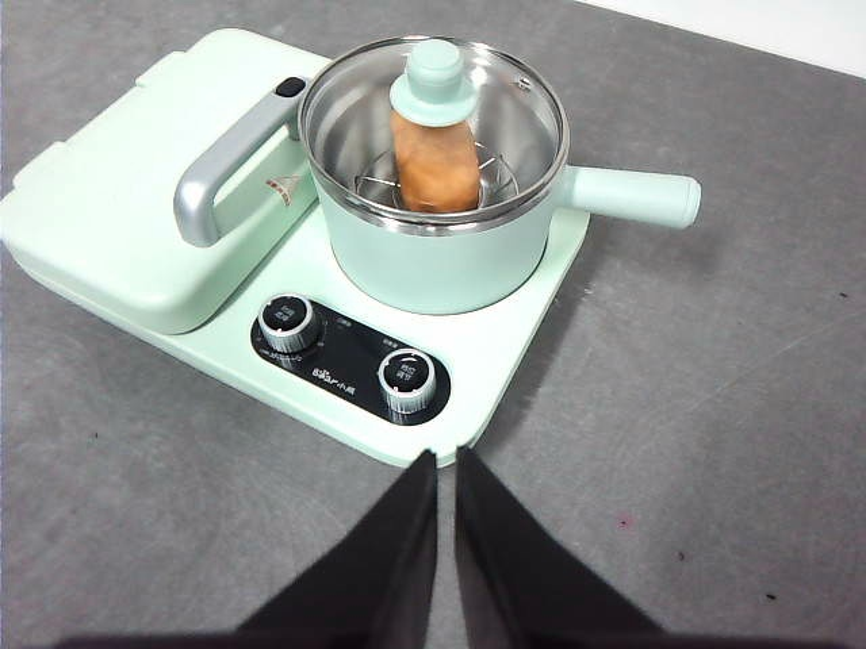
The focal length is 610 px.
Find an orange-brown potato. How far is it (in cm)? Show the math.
Pixel: (437, 158)
Opposite edges: (397, 164), (475, 155)
Span in pixels = √((475 − 397)² + (164 − 155)²) = 79 px
True span ≈ 4.7 cm
Depth = focal length × true span ÷ span in pixels = 610 × 4.7 ÷ 79 = 36.3 cm
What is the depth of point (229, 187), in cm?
39.5
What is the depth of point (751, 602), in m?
0.354
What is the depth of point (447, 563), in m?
0.364
